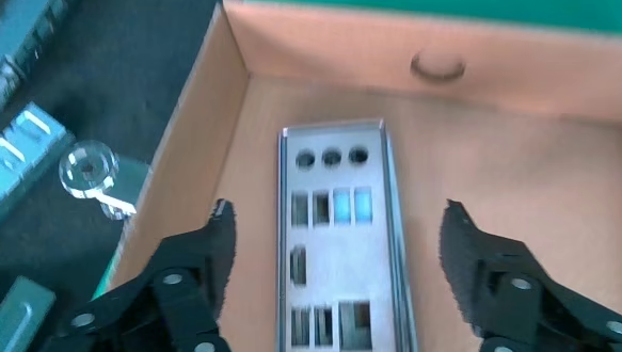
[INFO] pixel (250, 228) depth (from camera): 20.5 cm
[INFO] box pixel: (524, 72)
